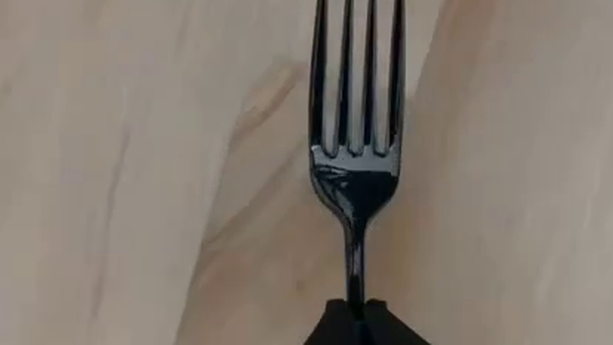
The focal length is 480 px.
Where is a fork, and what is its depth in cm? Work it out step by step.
Location: (354, 168)
Edges: (309, 142), (399, 143)
Apparent size = sqrt((399 - 309)**2 + (143 - 142)**2) = 90 px
Physical size ~ 2.2 cm
Distance = focal length * physical size / apparent size = 480 * 2.2 / 90 = 11.7 cm
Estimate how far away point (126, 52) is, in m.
0.131
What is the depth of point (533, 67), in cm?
13.0
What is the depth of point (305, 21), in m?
0.130
